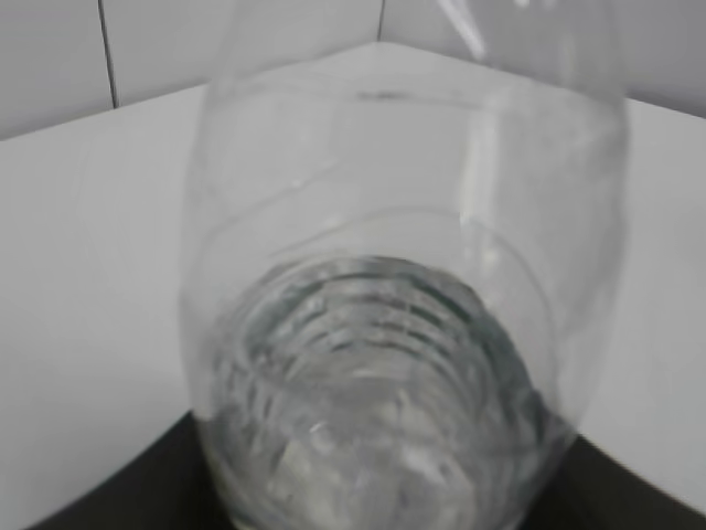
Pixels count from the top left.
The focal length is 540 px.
**Question:** The point at (103, 448): less than 24 centimetres from camera?
**Answer:** yes

**Question:** Out of the point at (59, 499) and the point at (114, 289), which is closer in?
**Answer:** the point at (59, 499)

**Question:** What distance is the point at (694, 404) from the camera at? Write numbers in words.
**Answer:** twenty-one centimetres

**Question:** Any idea how far the point at (114, 289) is from the point at (27, 250)? Write numbers in words.
**Answer:** five centimetres

**Question:** What's the distance from my viewpoint to the point at (113, 201)? Write numbers in words.
**Answer:** twenty-nine centimetres

**Question:** Quick one: depth of the point at (27, 250)? Write numbers in words.
**Answer:** twenty-five centimetres

**Question:** Give me the depth of the point at (29, 173). Write numbers in words.
**Answer:** thirty-one centimetres

